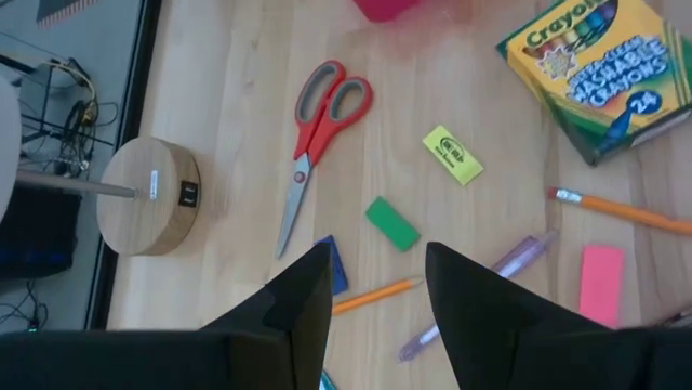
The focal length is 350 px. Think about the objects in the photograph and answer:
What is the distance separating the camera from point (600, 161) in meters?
0.220

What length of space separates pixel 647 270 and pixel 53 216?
2728 millimetres

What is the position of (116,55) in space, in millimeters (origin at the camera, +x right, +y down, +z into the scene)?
(-1610, -985, 2398)

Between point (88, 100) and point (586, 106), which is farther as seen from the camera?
point (88, 100)

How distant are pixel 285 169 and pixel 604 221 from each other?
10.29 inches

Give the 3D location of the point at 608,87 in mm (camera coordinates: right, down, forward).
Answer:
(158, -67, 210)

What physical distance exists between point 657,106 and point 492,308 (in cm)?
21.0

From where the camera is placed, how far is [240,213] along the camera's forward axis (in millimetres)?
365

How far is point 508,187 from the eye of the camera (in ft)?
0.818

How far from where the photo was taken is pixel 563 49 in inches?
8.83

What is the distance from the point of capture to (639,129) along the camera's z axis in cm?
19.8

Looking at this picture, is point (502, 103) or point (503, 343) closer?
point (503, 343)

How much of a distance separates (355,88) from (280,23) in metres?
0.140

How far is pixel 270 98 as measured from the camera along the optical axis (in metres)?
0.375

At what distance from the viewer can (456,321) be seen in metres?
0.083

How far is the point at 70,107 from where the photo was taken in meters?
2.591

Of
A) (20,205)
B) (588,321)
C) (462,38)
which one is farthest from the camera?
(20,205)

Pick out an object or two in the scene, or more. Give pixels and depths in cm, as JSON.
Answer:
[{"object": "green eraser", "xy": [390, 223], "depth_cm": 28.0}]
